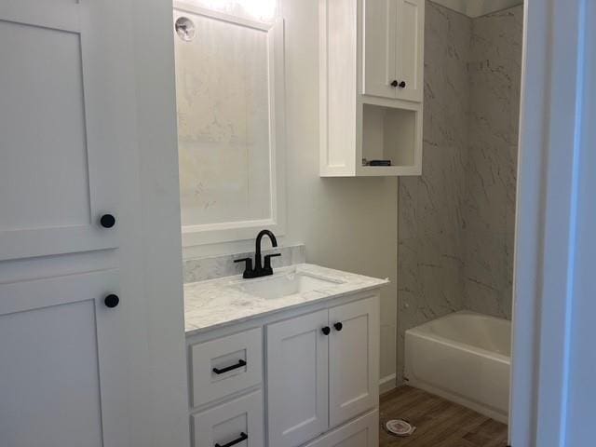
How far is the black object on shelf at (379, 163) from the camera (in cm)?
256.1
